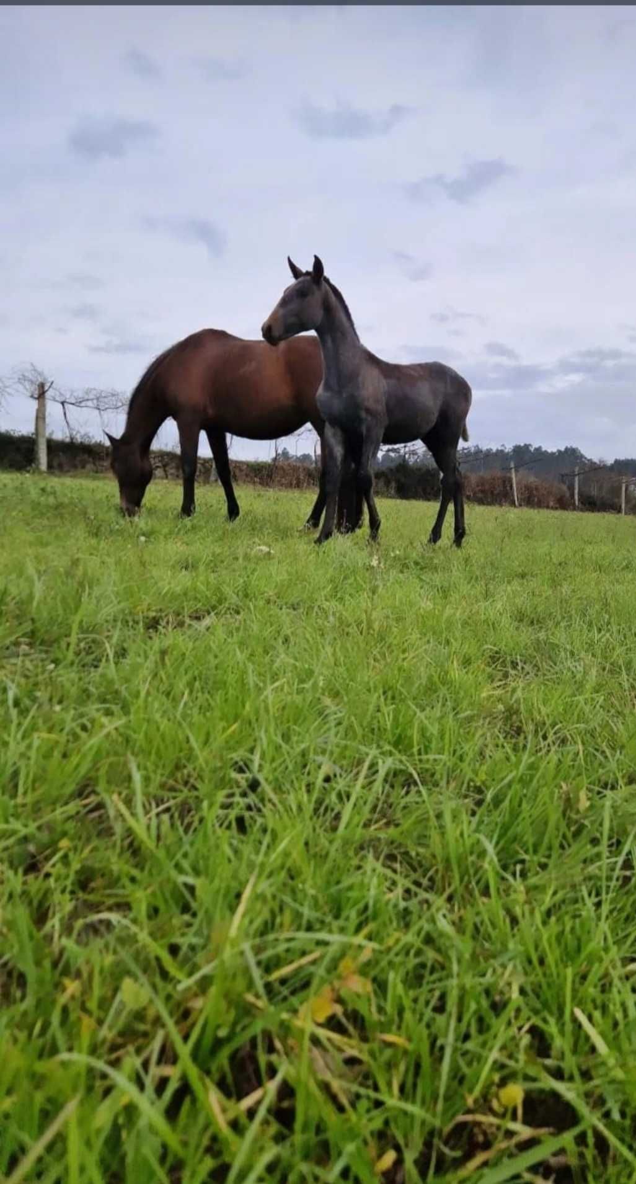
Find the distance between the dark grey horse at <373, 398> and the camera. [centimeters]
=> 487
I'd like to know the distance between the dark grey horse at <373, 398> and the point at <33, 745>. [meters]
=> 3.64
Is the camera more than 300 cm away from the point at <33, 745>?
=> No
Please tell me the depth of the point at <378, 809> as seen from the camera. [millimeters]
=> 1855
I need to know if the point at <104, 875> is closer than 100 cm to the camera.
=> No
